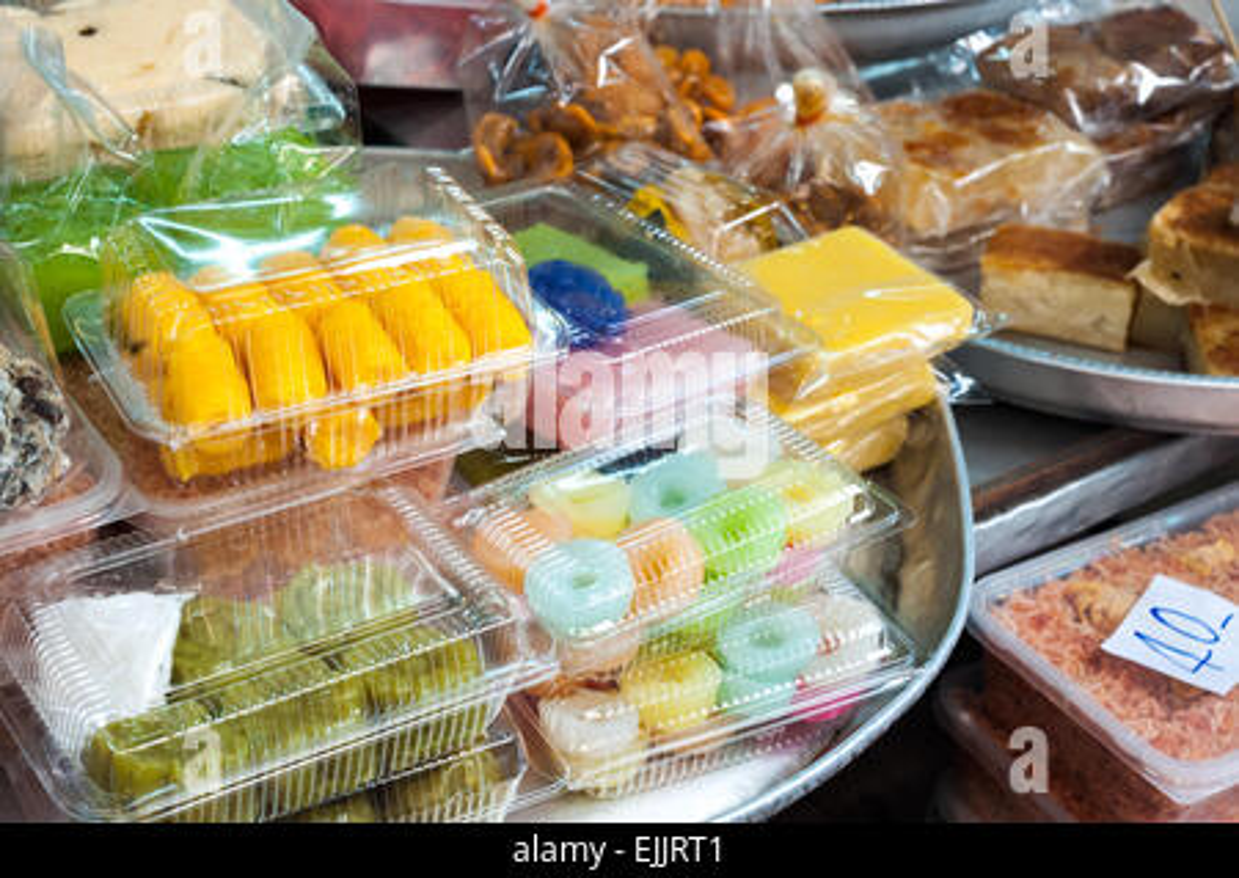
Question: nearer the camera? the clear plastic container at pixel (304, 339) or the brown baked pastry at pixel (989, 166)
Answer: The clear plastic container.

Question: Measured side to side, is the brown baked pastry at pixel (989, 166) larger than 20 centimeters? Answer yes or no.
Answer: No.

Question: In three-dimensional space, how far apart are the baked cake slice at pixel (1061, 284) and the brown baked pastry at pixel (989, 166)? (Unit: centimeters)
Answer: About 9.2 centimeters.

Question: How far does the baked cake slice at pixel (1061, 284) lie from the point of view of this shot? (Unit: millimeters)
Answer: About 889 millimeters.

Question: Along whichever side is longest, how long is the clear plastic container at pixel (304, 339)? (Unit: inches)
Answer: About 6.1 inches.

